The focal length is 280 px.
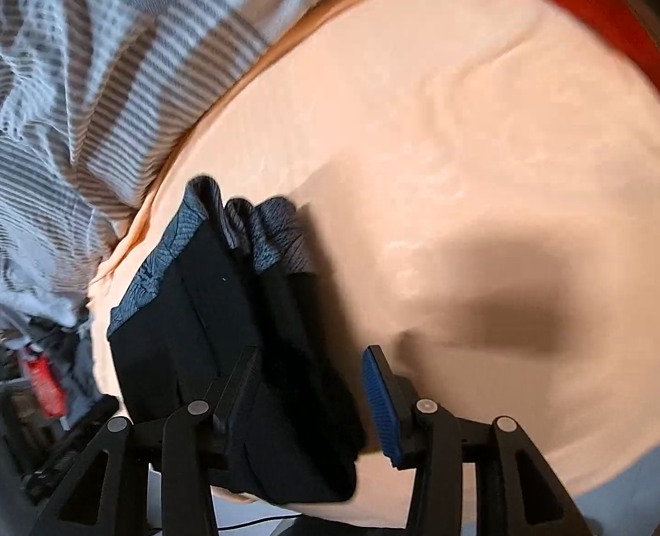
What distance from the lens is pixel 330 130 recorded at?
0.606 feet

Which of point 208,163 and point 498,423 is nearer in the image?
point 498,423

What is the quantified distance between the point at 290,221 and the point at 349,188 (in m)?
0.044

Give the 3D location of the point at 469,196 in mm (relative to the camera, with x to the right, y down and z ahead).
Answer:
(74, -39, 134)

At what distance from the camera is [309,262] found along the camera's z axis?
0.506 feet

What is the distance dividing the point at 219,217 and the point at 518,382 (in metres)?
0.179

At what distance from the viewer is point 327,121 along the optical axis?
0.613 ft

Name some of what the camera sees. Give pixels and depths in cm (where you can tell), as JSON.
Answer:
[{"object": "sheet", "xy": [453, 153], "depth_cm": 13.8}, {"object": "striped duvet", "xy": [64, 85]}, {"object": "folded pants", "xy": [206, 336], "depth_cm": 14.2}]

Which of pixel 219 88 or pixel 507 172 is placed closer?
pixel 507 172

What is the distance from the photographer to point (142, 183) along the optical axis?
0.317 meters

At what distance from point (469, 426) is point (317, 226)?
0.482ft

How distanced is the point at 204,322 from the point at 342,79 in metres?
0.197

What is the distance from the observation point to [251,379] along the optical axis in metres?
0.091

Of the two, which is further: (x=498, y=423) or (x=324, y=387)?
(x=324, y=387)

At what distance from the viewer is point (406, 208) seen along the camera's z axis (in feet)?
0.501

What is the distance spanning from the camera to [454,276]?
5.38 inches

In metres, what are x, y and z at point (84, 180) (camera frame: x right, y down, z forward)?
(-0.351, -0.134, 0.278)

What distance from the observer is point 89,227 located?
356 millimetres
